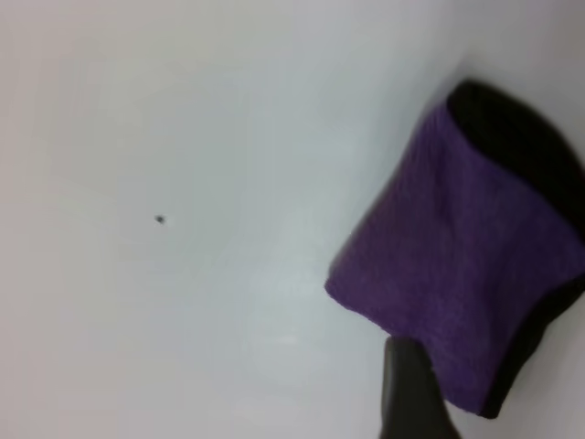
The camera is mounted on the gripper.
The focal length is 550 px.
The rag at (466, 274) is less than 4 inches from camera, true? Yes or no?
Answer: no
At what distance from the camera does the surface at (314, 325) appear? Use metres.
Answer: That's 0.294 metres.
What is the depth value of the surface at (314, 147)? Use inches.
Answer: Depth: 10.1 inches.
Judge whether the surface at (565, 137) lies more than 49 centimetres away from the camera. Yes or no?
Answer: no
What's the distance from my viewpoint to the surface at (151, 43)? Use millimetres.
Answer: Estimated at 245 millimetres.
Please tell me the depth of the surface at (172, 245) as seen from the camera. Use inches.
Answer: About 11.3 inches from the camera.
